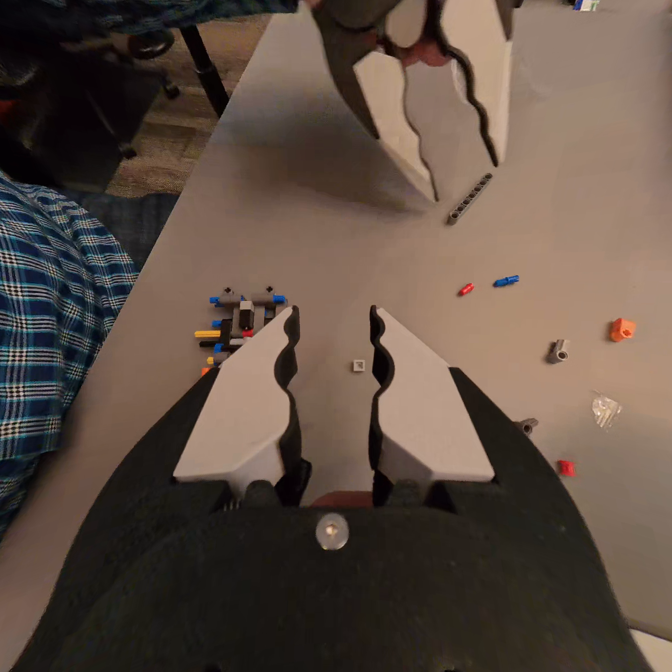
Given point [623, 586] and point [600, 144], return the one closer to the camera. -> point [623, 586]
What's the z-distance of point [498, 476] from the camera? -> around 6.2 cm
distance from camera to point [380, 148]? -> around 26.4 cm
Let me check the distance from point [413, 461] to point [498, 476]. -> around 1.8 cm
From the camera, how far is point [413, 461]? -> around 6.5 cm
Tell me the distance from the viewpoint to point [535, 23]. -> around 29.5 cm
